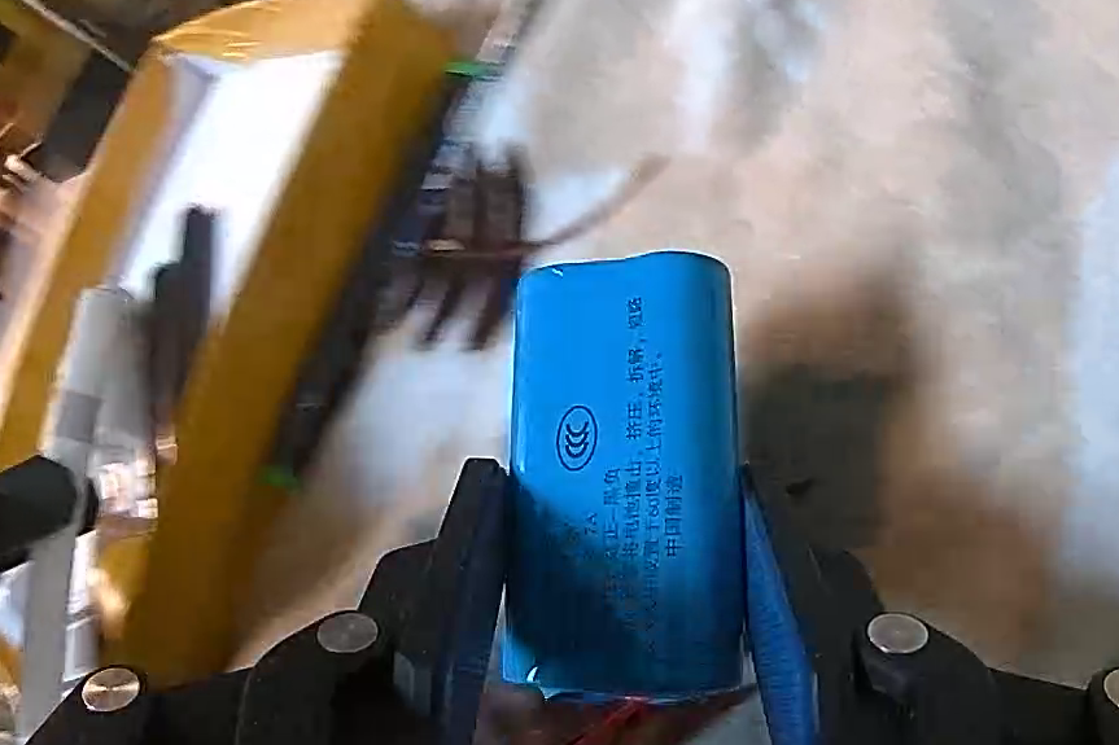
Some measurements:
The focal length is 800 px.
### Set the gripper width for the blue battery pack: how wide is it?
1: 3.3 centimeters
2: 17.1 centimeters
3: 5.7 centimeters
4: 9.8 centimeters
1

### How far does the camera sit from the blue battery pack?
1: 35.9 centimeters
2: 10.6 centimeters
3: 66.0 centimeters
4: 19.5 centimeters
2

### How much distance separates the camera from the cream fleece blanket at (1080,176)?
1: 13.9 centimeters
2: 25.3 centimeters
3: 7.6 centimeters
1

